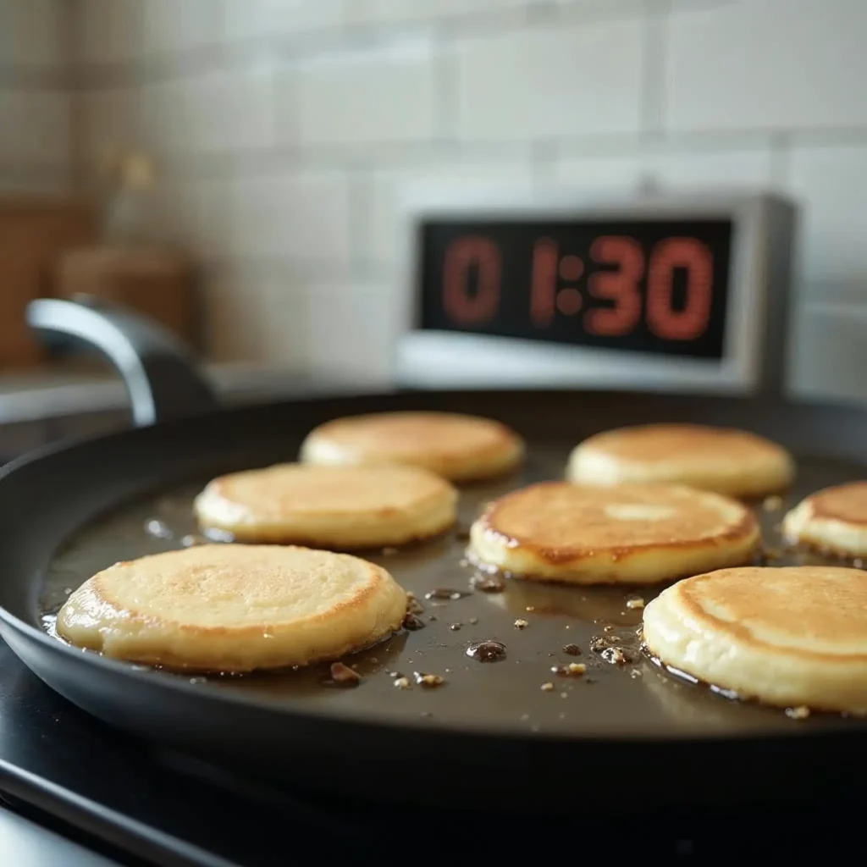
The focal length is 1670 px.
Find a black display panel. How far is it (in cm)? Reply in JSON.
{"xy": [579, 281], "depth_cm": 61.7}
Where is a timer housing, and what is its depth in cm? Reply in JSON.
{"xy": [597, 289], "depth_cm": 61.2}
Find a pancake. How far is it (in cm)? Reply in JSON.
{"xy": [233, 607], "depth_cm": 39.9}
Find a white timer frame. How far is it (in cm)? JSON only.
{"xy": [610, 364], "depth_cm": 61.2}
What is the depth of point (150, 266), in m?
0.77
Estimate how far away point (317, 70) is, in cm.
74.4
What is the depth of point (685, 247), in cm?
58.9
